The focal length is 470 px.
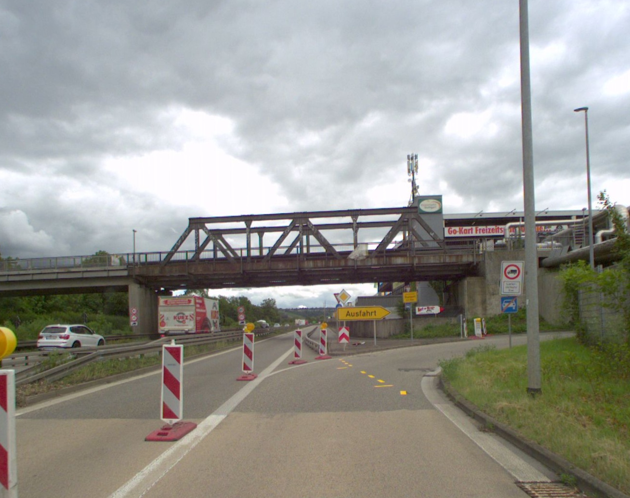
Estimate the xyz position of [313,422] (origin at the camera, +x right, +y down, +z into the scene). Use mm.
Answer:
(-25, 2670, 6992)

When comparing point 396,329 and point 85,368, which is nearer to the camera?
point 85,368

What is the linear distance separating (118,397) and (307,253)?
4013cm

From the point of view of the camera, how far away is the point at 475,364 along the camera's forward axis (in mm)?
13015

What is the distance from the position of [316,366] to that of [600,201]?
31.8ft

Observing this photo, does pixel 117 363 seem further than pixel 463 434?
Yes

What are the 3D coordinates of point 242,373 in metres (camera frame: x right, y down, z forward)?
(-2.22, 3.73, 13.75)

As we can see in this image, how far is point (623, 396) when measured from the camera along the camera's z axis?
7.11m

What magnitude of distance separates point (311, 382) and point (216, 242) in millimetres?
34645

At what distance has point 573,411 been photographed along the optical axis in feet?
19.5

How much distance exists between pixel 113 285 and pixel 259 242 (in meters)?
15.0

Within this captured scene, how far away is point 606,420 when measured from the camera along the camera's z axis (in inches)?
223

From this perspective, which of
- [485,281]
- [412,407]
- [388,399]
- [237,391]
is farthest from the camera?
[485,281]

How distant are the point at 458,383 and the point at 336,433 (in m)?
4.36

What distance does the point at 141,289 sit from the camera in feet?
143

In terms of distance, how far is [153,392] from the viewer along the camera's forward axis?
1028cm

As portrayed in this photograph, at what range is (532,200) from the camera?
789cm

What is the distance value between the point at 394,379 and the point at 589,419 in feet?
22.0

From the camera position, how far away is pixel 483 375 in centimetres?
981

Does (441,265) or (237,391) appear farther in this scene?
(441,265)

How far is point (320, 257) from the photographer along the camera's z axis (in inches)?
1611

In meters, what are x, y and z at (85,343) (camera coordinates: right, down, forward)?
(-12.88, 5.22, 25.62)

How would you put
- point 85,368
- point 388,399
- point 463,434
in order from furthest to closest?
point 85,368 → point 388,399 → point 463,434
